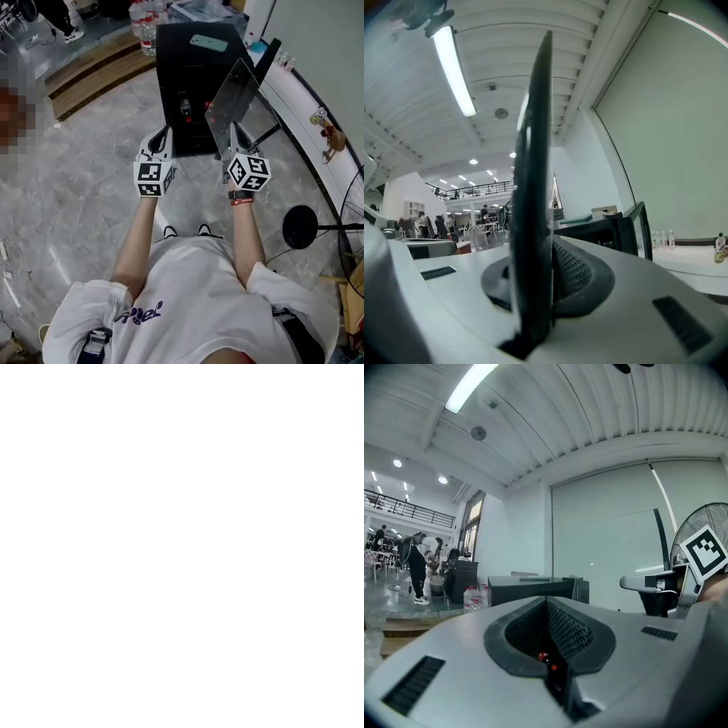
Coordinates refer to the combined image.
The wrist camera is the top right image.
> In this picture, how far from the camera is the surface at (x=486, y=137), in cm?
236.5cm.
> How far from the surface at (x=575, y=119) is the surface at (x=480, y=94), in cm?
188.8cm.
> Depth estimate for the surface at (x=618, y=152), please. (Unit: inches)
55.6in.
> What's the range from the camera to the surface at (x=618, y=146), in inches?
54.2in.
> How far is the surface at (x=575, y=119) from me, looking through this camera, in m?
2.076m.
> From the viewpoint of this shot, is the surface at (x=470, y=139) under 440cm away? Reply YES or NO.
YES.
